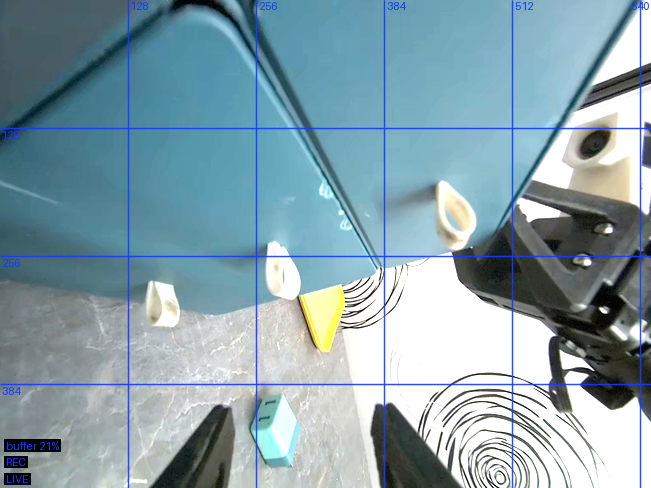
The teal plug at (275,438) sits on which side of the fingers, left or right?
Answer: left
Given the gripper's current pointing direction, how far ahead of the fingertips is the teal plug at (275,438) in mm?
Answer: 96
